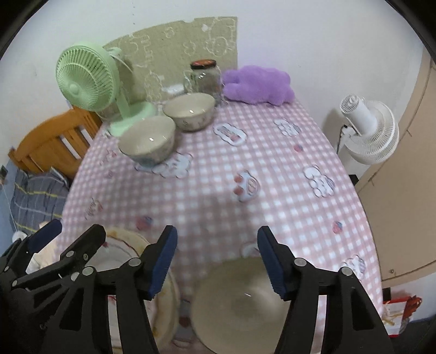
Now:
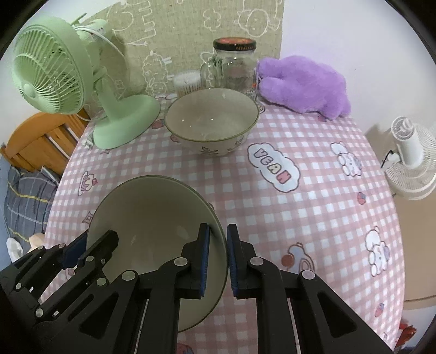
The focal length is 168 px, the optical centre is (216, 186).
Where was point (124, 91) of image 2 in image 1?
[130, 99]
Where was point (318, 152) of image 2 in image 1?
[262, 124]
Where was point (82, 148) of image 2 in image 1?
[101, 138]
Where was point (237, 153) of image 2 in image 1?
[207, 129]
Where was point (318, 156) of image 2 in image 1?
[261, 126]
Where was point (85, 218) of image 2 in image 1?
[107, 175]
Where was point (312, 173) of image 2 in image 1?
[255, 135]
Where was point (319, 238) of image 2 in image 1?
[260, 168]
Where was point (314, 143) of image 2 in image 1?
[260, 120]
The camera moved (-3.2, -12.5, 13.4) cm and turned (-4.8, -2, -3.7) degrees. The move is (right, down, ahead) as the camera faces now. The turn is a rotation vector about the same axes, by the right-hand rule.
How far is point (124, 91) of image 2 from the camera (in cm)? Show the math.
Same point in image 1: (130, 99)
Lens distortion: too large to triangulate
Estimated depth ≈ 33.6 cm
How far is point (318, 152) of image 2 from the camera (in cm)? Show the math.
Same point in image 1: (262, 124)
Lens distortion: too large to triangulate
Estimated depth ≈ 24.5 cm
